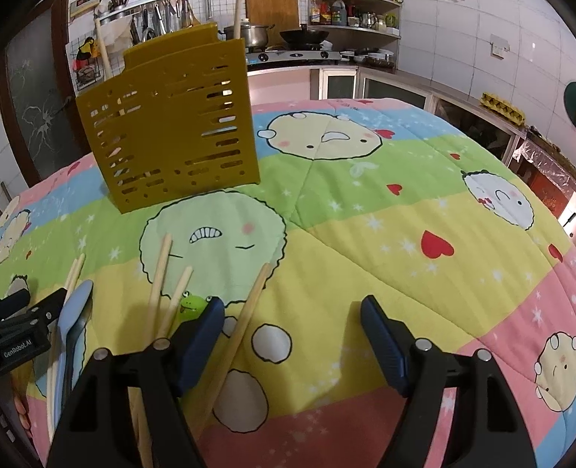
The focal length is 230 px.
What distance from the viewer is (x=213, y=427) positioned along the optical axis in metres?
0.08

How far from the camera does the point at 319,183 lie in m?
0.20

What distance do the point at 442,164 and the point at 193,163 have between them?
10.16 inches

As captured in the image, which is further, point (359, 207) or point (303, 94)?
point (303, 94)

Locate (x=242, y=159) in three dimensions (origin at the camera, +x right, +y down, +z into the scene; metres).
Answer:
(-0.040, -0.065, 0.192)

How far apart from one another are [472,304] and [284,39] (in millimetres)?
1663

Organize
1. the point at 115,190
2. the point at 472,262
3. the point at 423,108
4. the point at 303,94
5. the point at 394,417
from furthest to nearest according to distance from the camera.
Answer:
the point at 303,94, the point at 423,108, the point at 115,190, the point at 472,262, the point at 394,417

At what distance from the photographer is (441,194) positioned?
0.17m

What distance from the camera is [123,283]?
133mm

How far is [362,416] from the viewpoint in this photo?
0.08 meters

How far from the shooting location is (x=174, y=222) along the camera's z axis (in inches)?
6.77

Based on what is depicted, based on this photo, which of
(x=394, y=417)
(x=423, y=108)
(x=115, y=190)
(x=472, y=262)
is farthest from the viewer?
(x=423, y=108)

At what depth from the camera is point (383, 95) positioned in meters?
1.15

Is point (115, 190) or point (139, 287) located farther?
point (115, 190)

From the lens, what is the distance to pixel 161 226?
17.0 centimetres

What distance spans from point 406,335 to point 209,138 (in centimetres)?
18.9

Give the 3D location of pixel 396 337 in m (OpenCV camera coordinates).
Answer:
(0.042, 0.040, 0.076)

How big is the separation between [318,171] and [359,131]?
0.370 feet

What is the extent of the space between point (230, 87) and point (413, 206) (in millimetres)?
172

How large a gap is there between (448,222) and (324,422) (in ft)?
0.54

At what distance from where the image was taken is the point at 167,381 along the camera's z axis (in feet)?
0.18

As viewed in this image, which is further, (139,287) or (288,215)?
(288,215)

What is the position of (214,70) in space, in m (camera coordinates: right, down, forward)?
(-0.055, -0.122, 0.134)
